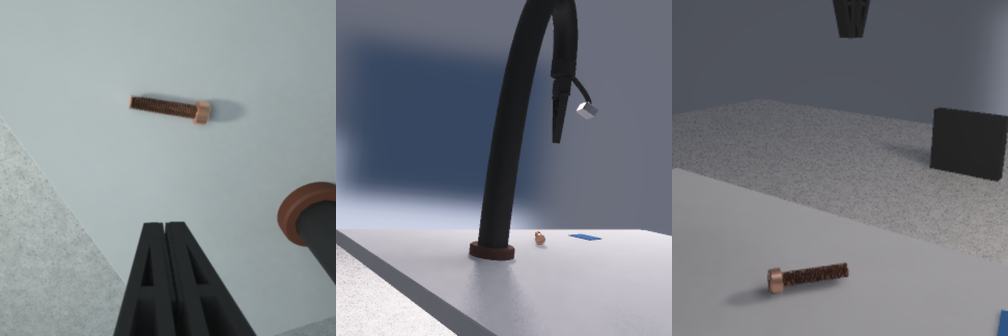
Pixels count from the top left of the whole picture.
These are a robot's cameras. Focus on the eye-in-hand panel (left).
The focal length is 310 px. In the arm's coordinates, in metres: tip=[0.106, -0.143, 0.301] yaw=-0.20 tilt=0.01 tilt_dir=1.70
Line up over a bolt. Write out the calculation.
Bolt: at (173, 108)
Going straight down, the gripper lands at: (139, 82)
Gap right in the picture ≈ 0.034 m
Gap up in the picture ≈ -0.024 m
Picture right, in the arm's axes = (cos(yaw), sin(yaw)) = (cos(-0.20), sin(-0.20)) = (0.980, -0.199)
Picture up, in the arm's axes = (-sin(yaw), cos(yaw)) = (0.199, 0.980)
Move = gap right × picture right + gap up × picture up = 0.034 × (0.980, -0.199) + (-0.024) × (0.199, 0.980) = (0.029, -0.030) m
New position = tip + move = (0.106, -0.143) + (0.029, -0.030) = (0.135, -0.173) m
Distance to move = √(0.029² + (-0.030)²) = 0.042 m
Already lined up (within 0.02 m)? 0.042 ≥ 0.02, so no
